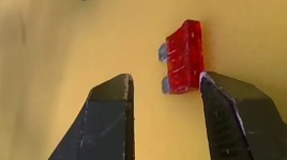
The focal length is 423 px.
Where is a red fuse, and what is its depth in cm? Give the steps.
Position in the image: (184, 57)
Edges: (179, 28), (183, 93)
Size in the image = √((183 − 179)² + (93 − 28)²) = 65 px
Actual size ≈ 1.8 cm
Depth = focal length × actual size ÷ size in the image = 423 × 1.8 ÷ 65 = 11.7 cm
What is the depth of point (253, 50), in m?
0.094
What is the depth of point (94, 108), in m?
0.080
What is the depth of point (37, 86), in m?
0.226
